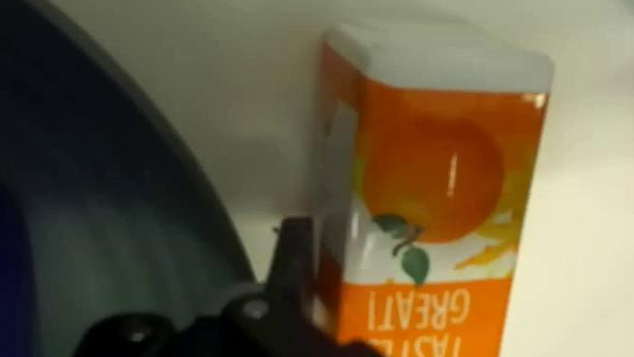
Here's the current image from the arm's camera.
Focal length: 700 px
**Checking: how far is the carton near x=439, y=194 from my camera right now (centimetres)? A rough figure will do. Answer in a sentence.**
The distance between the lens and the carton near x=439, y=194 is 14 cm.

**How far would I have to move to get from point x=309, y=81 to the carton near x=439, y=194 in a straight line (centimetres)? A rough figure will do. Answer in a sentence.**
The vector from point x=309, y=81 to the carton near x=439, y=194 has a length of 5 cm.

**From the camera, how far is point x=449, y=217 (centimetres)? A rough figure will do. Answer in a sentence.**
The camera is separated from point x=449, y=217 by 14 cm.

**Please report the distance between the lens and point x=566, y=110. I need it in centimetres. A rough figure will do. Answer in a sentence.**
Point x=566, y=110 is at a depth of 19 cm.

